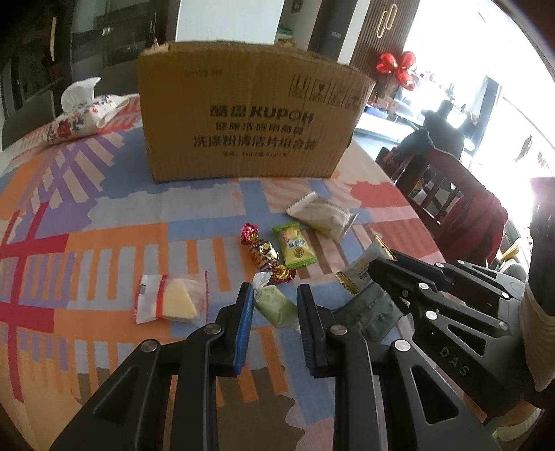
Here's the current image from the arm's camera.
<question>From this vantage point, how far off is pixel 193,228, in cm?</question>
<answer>19.0</answer>
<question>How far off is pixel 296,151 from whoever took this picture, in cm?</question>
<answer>22.8</answer>
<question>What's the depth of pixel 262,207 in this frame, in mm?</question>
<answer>223</answer>
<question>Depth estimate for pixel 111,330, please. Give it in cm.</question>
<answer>11.7</answer>
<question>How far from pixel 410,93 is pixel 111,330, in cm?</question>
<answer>341.4</answer>
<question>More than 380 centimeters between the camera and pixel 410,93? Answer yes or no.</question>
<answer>No</answer>
